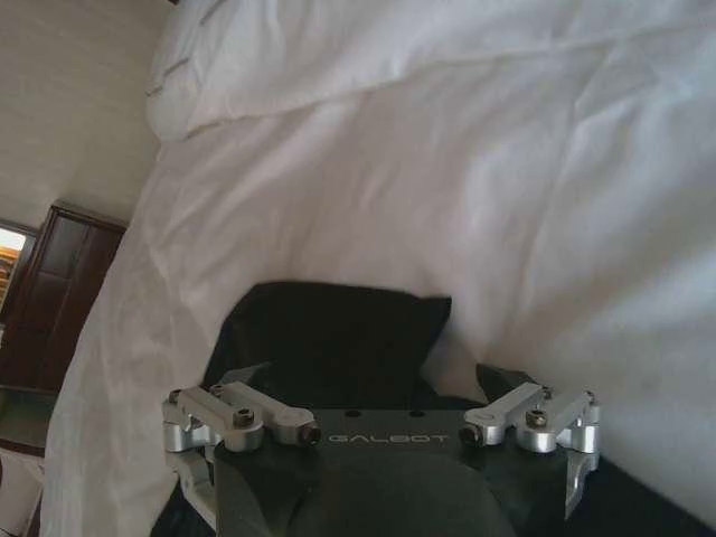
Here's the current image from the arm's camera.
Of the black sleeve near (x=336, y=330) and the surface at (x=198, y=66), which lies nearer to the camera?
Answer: The black sleeve near (x=336, y=330).
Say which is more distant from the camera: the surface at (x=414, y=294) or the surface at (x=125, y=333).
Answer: The surface at (x=125, y=333).
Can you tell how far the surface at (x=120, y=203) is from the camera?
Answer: 122.9 inches.
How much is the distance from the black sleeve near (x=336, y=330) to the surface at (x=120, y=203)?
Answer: 131.2 inches.
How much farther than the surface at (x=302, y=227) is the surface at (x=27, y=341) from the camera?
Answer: 88.2 inches.
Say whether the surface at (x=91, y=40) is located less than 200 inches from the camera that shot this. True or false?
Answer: True.
